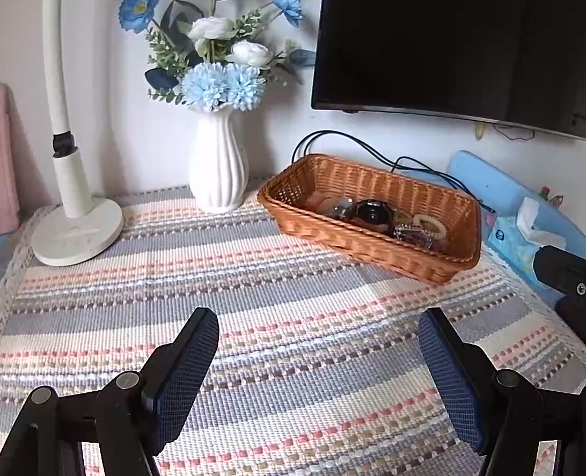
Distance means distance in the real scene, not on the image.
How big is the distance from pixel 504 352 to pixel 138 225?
0.51 metres

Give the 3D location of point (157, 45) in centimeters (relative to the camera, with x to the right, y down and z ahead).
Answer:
(-18.9, -25.3, 36.6)

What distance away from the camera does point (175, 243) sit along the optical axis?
1.416 feet

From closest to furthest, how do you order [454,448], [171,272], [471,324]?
[454,448] < [471,324] < [171,272]

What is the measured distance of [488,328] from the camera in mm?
330

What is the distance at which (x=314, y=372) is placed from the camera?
0.29 meters

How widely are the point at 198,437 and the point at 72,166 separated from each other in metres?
0.39

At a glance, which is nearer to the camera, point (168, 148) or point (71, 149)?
point (71, 149)

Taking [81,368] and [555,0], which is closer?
[81,368]

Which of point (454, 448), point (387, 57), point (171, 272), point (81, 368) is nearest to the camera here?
point (454, 448)

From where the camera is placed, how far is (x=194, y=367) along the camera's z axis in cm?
9.2

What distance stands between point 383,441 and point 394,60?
1.598ft

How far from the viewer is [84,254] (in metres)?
0.38

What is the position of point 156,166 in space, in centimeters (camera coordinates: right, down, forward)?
(-23.5, -11.9, 52.7)

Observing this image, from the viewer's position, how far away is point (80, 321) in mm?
309

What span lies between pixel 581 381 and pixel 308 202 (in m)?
0.47

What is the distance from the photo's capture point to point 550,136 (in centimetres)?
78.2

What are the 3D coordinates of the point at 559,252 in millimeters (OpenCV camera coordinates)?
(126, 9, 120)

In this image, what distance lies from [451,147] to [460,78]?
0.24 metres

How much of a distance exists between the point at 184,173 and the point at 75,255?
243 mm

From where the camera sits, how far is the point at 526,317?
0.34 meters

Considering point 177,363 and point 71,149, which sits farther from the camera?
point 71,149

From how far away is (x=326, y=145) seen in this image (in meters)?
0.60
